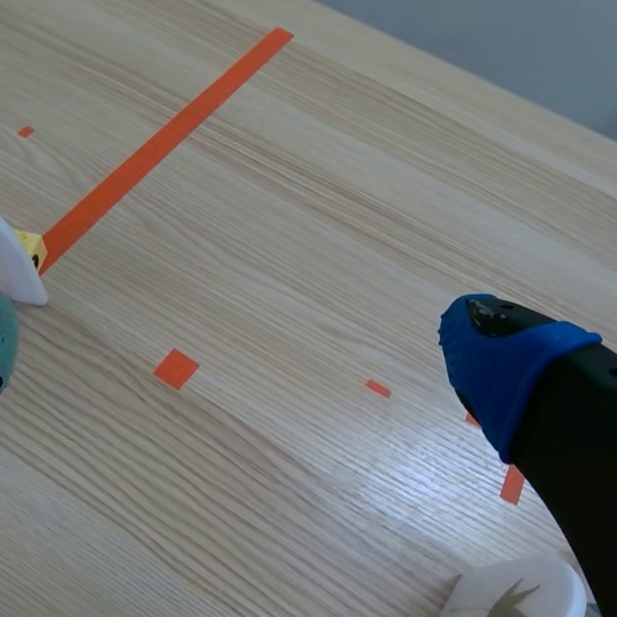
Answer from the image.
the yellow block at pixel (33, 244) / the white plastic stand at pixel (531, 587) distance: 30.7 centimetres
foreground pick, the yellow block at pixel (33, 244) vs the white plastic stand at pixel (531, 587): the white plastic stand
